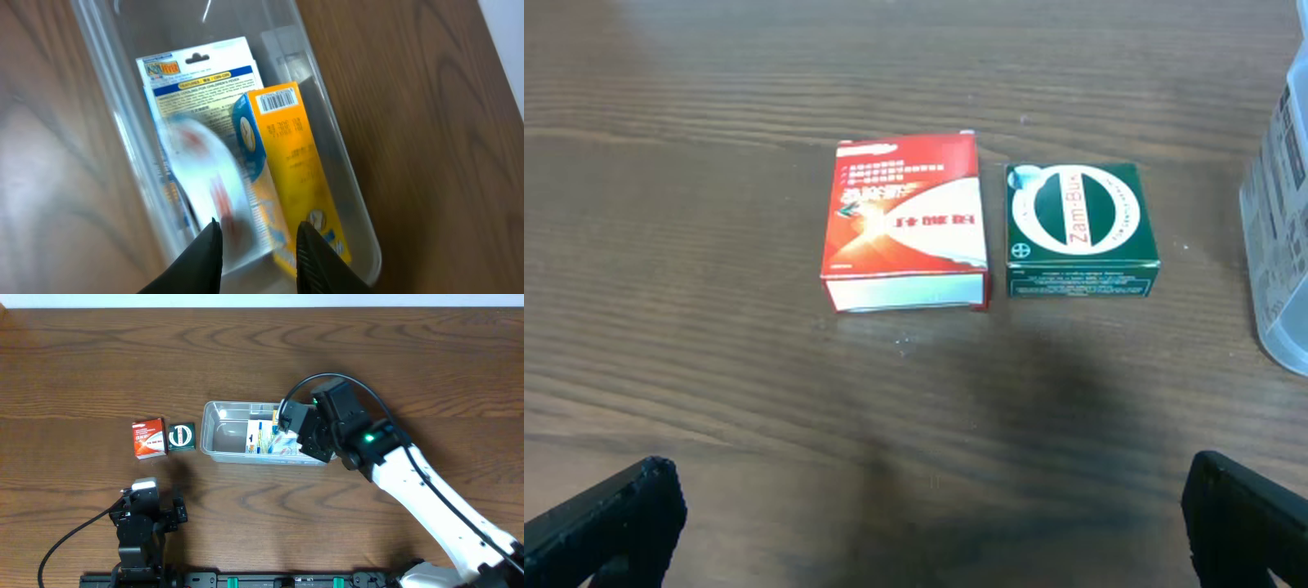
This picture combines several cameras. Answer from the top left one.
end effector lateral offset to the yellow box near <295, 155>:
Right: 25 millimetres.
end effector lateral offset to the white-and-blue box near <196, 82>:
Left: 54 millimetres.
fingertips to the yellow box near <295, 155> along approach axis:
93 millimetres.
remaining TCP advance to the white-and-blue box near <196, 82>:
156 millimetres.
